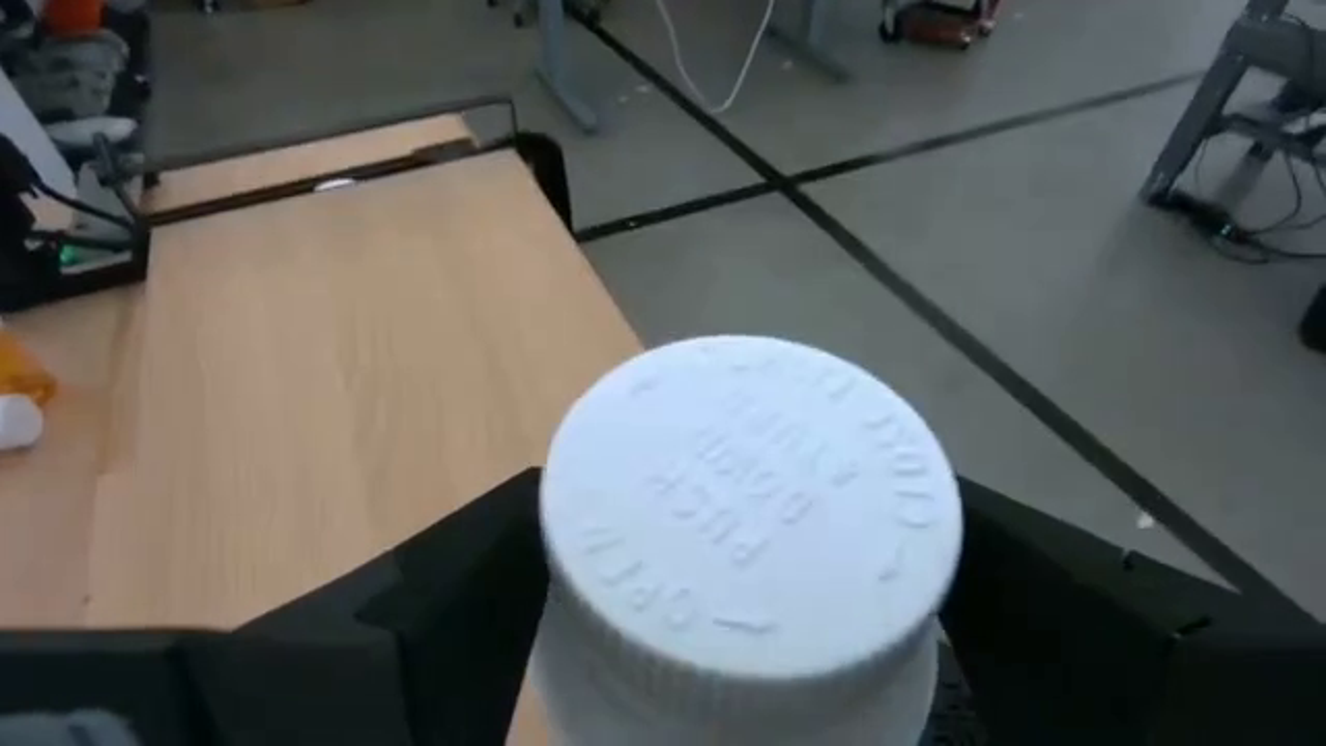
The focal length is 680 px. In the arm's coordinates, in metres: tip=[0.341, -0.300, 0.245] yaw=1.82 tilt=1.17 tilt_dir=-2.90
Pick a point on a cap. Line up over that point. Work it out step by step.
Cap: pixel (751, 498)
Going straight down, the gripper lands at: (732, 491)
Error right in the picture ≈ 0.000 m
Error up in the picture ≈ -0.017 m
Picture right, in the arm's axes = (cos(yaw), sin(yaw)) = (cos(1.82), sin(1.82)) = (-0.247, 0.969)
Picture up, in the arm's axes = (-sin(yaw), cos(yaw)) = (-0.969, -0.247)
Move = error right * picture right + error up * picture up = 0.000 * (-0.247, 0.969) + (-0.017) * (-0.969, -0.247) = (0.016, 0.004) m
Goal = tip + move = (0.341, -0.300) + (0.016, 0.004) = (0.357, -0.296) m
Distance to move = sqrt(0.016^2 + 0.004^2) = 0.016 m
Lined up already (within 0.02 m)? 0.016 < 0.02, so yes
